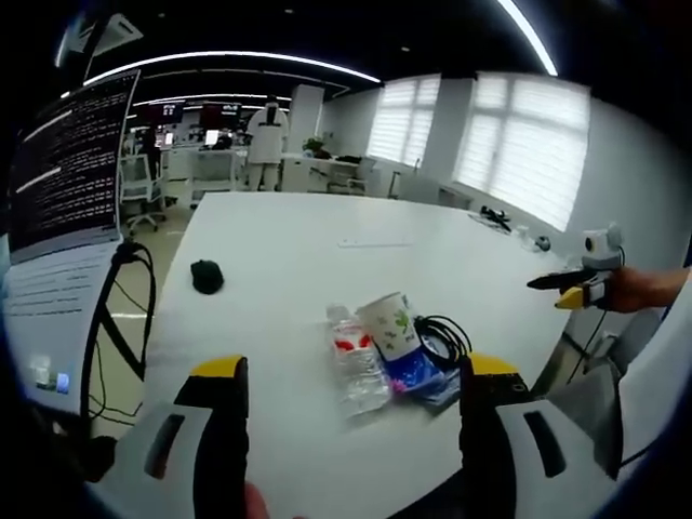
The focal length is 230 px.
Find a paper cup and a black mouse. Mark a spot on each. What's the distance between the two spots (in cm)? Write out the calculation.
Paper cup: at (387, 318), depth ≈ 28.1 cm
Black mouse: at (208, 278), depth ≈ 36.1 cm
Difference across the image ≈ 31.3 cm
Depth difference = 36.1 − 28.1 = 8.0 cm
Distance = √(difference across the image² + depth difference²) = √(31.3² + 8.0²) = 32.3 cm
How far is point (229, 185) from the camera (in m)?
2.155
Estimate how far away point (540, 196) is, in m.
1.881
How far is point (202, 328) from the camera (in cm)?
29.2
